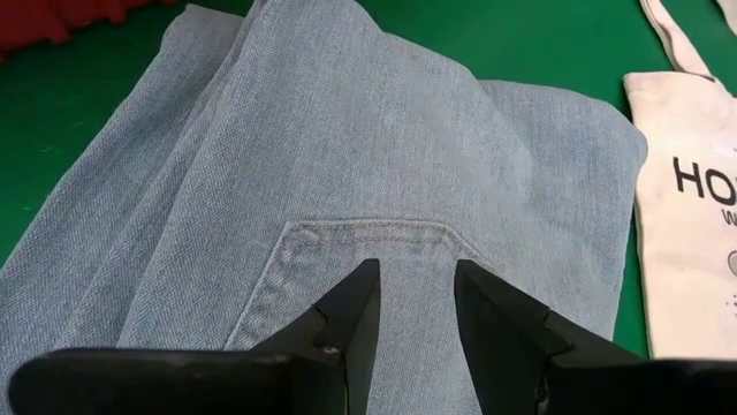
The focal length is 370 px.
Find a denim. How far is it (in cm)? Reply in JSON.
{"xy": [305, 150], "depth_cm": 15.0}
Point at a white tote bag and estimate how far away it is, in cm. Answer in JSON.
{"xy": [682, 103], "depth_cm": 31.0}
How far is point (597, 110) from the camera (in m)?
0.231
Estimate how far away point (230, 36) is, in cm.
18.5
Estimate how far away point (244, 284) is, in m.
0.133
